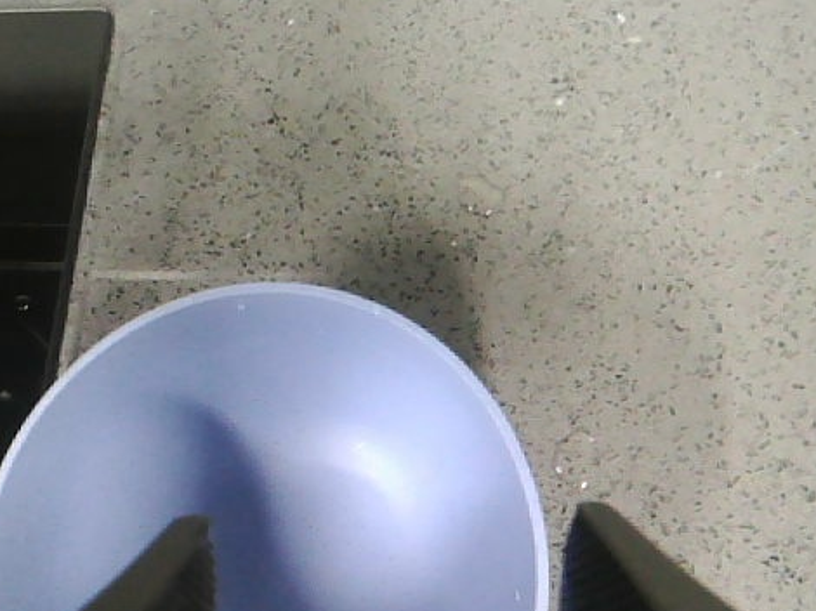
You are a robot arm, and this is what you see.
* **sideways move to the light blue bowl at (x=351, y=464):** left: 13 millimeters
* **lens-to-light blue bowl at (x=351, y=464) distance:** 283 millimeters
